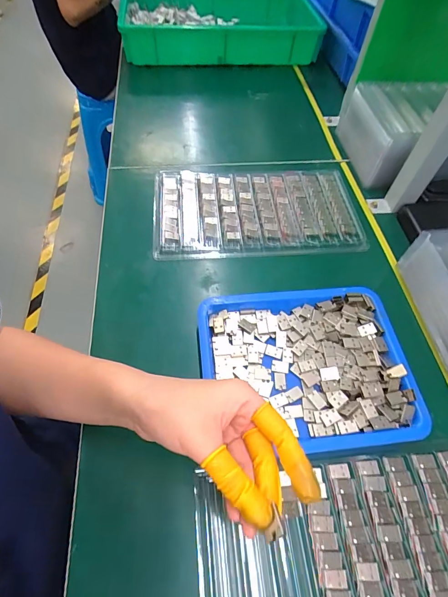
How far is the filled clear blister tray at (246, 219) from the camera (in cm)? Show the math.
Edge pixels: (154, 216), (357, 214)
Real size: about 29.9 cm
Size in the image = sqrt((357 - 154)^2 + (216 - 214)^2) = 203 px
Focal length: about 330 px
Distance = focal length * real size / size in the image = 330 * 29.9 / 203 = 48.6 cm
